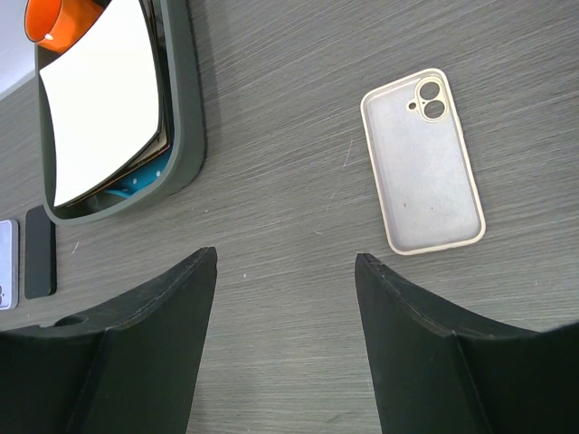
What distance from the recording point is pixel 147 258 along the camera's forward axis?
45.1cm

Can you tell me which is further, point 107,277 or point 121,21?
point 107,277

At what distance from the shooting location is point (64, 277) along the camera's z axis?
20.88 inches

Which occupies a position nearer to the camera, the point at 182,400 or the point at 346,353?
the point at 182,400

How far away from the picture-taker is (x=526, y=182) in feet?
0.88

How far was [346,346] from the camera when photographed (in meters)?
0.32

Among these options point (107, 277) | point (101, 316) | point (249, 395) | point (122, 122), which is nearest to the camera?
point (101, 316)

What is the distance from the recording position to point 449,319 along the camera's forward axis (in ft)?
0.25

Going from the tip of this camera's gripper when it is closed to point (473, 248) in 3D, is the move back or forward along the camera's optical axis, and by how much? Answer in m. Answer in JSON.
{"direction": "forward", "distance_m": 0.131}

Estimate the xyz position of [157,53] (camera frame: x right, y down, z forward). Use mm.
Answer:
(-148, -181, 390)

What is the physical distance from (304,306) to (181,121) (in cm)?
22.3

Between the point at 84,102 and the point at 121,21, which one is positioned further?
the point at 84,102

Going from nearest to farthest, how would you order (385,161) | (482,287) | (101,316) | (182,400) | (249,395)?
(101,316)
(182,400)
(482,287)
(385,161)
(249,395)

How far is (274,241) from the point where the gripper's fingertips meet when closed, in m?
0.22

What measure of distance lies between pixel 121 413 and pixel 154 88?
0.36 metres

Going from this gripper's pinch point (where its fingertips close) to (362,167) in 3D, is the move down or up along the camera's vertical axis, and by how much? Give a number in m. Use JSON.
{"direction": "up", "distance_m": 0.063}

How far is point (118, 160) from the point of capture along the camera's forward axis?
39.2cm

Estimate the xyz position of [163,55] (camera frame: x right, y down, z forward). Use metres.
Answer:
(-0.143, -0.180, 0.393)

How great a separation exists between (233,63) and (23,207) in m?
0.47

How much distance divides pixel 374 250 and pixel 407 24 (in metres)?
0.21

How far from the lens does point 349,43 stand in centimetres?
34.6

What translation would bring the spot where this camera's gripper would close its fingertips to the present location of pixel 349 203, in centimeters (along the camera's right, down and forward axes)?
(5.8, -3.0, 18.2)

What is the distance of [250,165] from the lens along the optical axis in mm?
388

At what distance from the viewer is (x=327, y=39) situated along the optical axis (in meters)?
0.36

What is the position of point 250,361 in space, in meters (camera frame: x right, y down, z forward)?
(-0.042, 0.150, 0.366)

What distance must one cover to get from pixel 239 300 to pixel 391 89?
10.21 inches

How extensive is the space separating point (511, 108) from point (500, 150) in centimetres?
3.4
